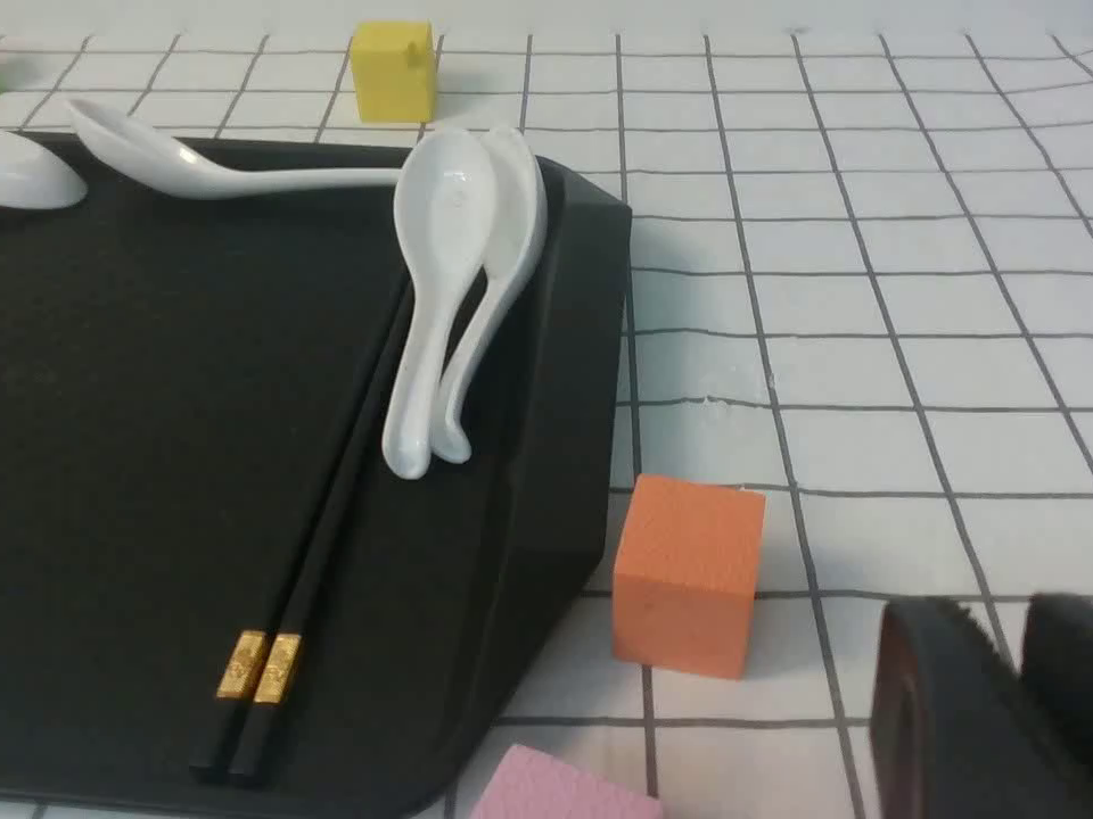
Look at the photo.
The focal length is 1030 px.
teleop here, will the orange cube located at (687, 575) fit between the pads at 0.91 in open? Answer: Nope
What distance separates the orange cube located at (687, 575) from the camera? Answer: 26 cm
